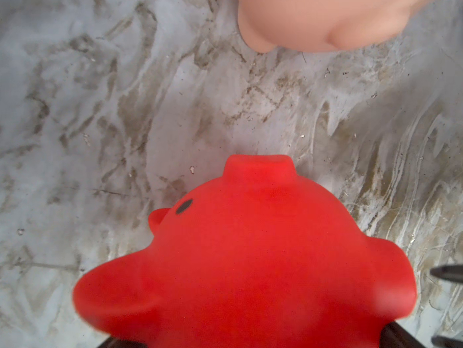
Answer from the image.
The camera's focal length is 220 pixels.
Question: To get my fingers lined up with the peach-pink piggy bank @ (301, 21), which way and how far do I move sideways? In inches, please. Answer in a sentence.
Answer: The left/right gap between the gripper fingers and the peach-pink piggy bank @ (301, 21) measures 0.6 in right.

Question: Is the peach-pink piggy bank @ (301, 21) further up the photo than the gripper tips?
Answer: Yes.

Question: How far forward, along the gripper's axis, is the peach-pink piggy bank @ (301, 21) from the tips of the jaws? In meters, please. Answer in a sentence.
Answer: Along the tool axis, the peach-pink piggy bank @ (301, 21) sits beyond the tool tip by 0.039 m.

